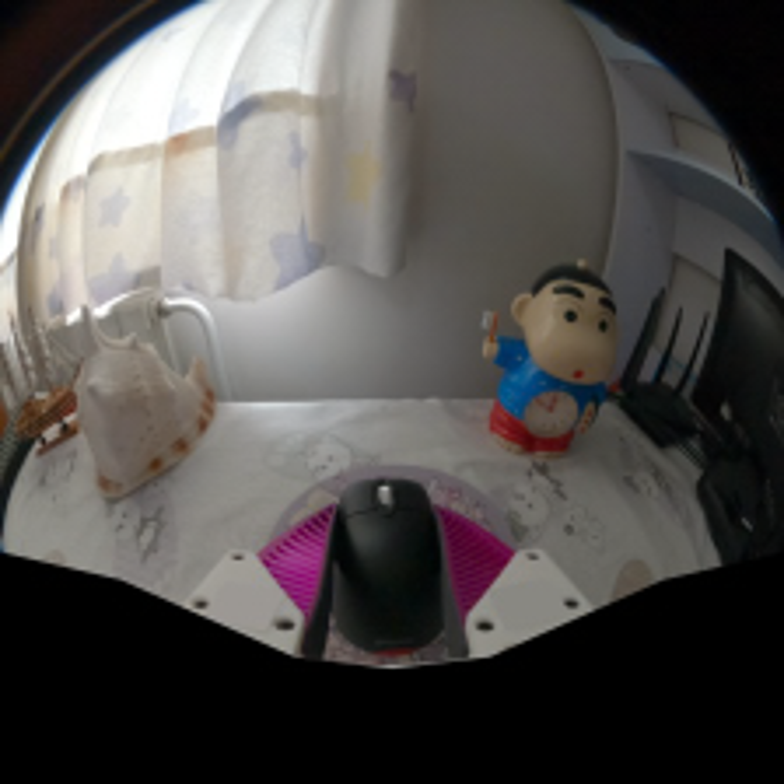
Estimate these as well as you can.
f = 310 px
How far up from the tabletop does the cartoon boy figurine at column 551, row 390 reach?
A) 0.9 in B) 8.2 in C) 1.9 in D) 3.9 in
B
